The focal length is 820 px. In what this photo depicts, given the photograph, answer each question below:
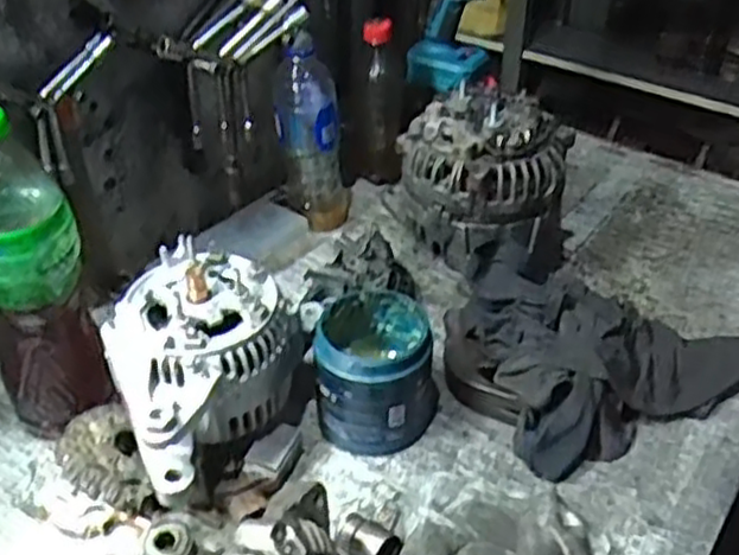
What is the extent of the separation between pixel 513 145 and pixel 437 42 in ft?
0.943

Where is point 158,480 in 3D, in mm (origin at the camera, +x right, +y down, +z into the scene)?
(-144, 139, 569)

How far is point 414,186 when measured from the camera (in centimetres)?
77.4

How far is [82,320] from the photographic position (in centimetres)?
65.2

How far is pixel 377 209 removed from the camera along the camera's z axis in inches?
36.38

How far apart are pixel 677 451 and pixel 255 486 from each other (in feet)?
1.110

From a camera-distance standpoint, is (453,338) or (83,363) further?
(453,338)

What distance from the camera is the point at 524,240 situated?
0.755 metres

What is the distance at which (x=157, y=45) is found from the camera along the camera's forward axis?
67.3 centimetres

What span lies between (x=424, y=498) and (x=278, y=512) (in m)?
0.148

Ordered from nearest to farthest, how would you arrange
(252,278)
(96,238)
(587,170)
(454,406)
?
1. (252,278)
2. (454,406)
3. (96,238)
4. (587,170)

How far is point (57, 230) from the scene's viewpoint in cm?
57.6

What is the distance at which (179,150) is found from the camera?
82.1 cm

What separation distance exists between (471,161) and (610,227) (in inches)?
10.52

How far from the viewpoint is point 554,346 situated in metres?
0.670

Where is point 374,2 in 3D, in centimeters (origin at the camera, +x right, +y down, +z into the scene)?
(0.6, -32.5, 97.2)

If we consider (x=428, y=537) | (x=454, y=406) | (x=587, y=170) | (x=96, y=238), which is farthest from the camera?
(x=587, y=170)

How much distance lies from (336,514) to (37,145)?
1.189 feet

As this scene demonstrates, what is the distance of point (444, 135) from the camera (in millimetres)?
767

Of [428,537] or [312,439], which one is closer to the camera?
[428,537]

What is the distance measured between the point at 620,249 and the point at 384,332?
333 millimetres

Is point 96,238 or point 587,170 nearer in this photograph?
point 96,238

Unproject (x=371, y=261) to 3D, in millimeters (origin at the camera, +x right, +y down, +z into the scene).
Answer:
(3, -15, 770)
